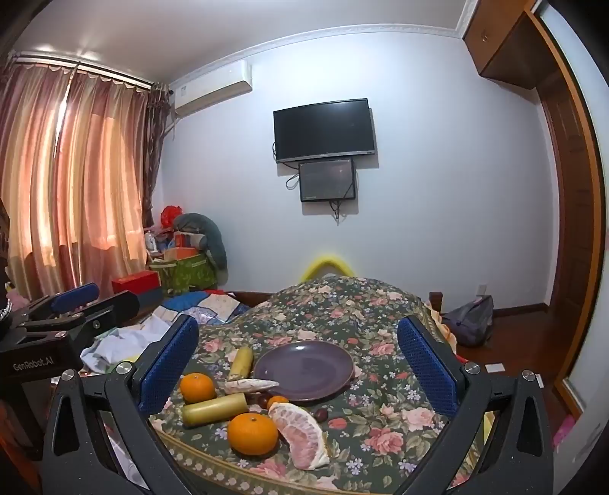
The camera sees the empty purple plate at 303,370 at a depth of 43.2 cm.
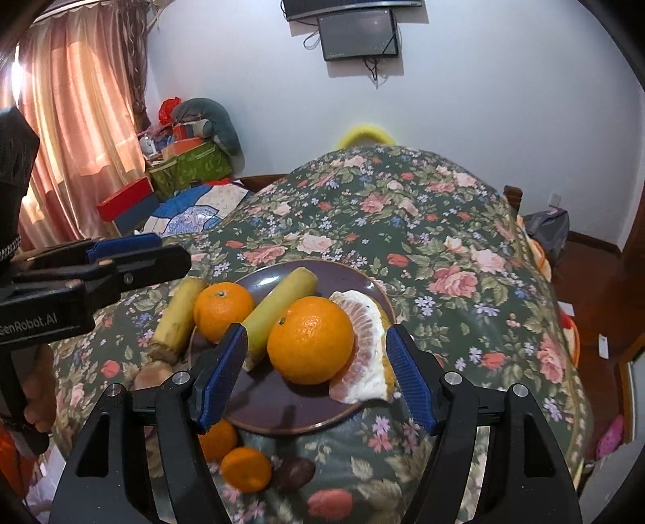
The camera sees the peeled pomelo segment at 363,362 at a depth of 16.8 cm.
